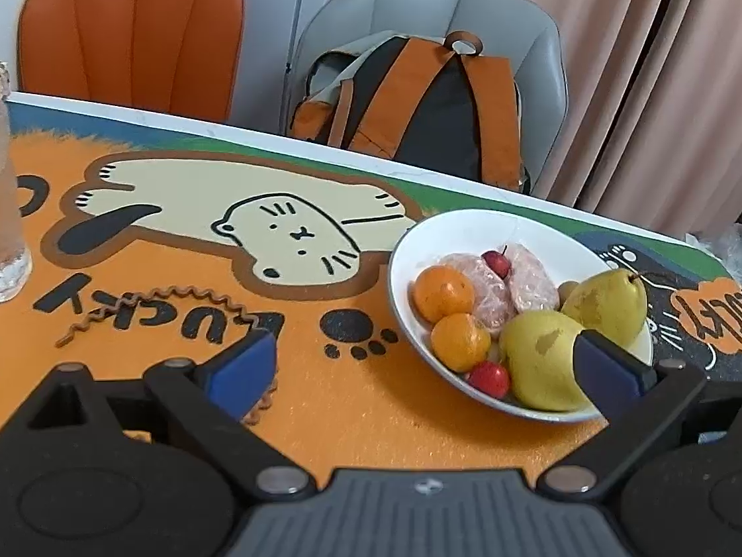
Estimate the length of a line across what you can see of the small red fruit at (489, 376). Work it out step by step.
Actual span: about 2.6 cm
Opposite edges: (472, 368), (509, 387)
Span in the image = sqrt((509 - 472)^2 + (387 - 368)^2) = 42 px
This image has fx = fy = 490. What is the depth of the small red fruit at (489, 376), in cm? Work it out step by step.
Distance = focal length * actual span / span in the image = 490 * 2.6 / 42 = 30.3 cm
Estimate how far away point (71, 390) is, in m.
0.07
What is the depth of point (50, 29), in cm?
69.1
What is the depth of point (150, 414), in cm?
8.1
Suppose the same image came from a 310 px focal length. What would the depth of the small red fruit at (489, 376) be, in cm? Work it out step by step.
Distance = focal length * actual span / span in the image = 310 * 2.6 / 42 = 19.2 cm
